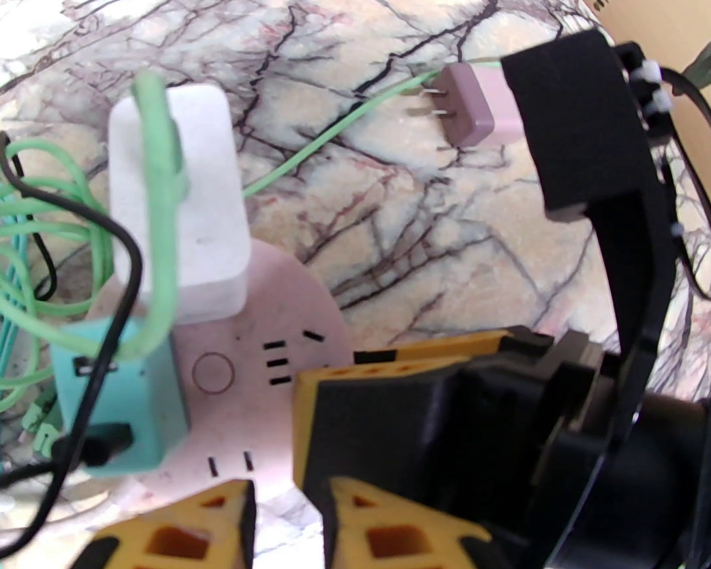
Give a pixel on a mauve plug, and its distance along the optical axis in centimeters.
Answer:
[464, 110], 20.0 centimeters

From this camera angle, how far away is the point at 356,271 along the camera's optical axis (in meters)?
0.19

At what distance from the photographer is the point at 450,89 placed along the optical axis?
20.5 cm

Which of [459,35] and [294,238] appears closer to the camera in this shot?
[294,238]

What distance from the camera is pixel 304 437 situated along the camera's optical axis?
0.11m

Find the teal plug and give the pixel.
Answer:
(127, 408)

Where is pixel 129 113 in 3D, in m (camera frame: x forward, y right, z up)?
(0.095, -0.057, 0.044)

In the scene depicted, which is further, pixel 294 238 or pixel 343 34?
pixel 343 34

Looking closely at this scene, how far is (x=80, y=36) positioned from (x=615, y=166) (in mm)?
248

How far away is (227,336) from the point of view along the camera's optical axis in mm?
144

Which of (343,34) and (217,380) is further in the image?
(343,34)

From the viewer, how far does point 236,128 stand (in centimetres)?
18.9

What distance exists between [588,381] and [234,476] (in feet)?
0.38

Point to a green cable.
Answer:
(163,151)

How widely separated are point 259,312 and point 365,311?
57 mm

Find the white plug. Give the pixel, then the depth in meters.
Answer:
(206, 218), 0.100 meters

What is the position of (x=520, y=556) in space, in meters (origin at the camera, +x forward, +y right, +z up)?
(0.068, 0.035, -0.053)

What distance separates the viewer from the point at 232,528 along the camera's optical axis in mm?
65

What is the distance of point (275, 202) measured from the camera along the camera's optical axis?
18.8 centimetres

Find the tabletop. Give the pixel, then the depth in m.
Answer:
(434,249), 0.207 m

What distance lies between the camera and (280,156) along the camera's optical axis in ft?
0.63

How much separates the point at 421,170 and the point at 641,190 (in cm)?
14.4
